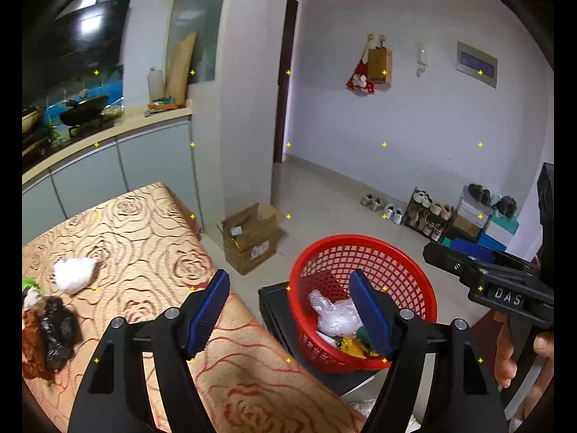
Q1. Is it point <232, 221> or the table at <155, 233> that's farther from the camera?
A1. point <232, 221>

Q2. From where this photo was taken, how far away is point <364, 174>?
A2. ~73.1 inches

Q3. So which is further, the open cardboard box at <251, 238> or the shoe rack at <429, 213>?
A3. the shoe rack

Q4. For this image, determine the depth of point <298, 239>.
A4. ~51.4 inches

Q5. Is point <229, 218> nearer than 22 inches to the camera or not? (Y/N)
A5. N

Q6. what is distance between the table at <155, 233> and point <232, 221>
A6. ~29.7 inches

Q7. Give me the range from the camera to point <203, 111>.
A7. ~29.1 inches

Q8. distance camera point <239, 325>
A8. ~6.9 inches

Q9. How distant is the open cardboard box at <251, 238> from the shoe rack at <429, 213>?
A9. ~53.4 inches

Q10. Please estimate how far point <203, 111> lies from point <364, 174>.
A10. ~62.0 inches

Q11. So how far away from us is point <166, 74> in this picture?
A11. ~35.2 inches

